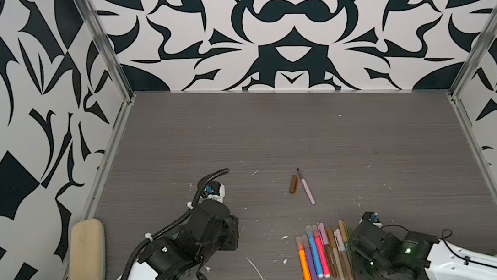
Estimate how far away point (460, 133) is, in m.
1.14
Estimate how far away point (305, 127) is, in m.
0.88
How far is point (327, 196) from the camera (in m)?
0.97
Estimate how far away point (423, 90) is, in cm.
127.0
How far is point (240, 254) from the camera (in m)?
0.88
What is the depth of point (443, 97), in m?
1.25
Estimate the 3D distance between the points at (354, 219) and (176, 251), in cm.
50.9
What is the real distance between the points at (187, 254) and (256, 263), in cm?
30.3
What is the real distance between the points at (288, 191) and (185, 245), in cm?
41.3
